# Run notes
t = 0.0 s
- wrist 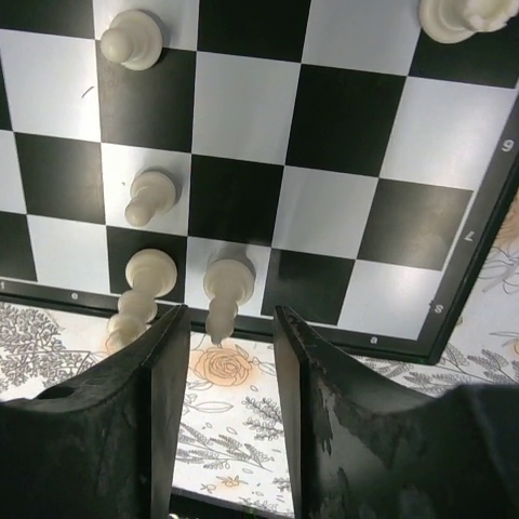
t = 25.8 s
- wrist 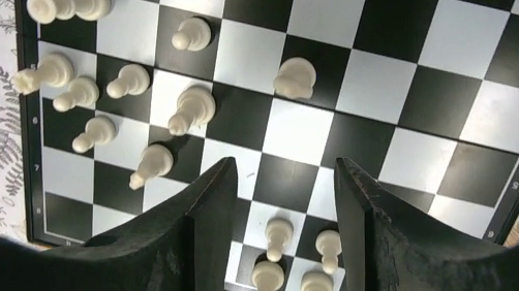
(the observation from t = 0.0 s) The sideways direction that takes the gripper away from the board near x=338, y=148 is left.
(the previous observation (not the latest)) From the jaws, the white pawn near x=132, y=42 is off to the left as seen in the photo.
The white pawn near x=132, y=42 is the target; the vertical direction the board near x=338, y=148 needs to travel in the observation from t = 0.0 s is up.
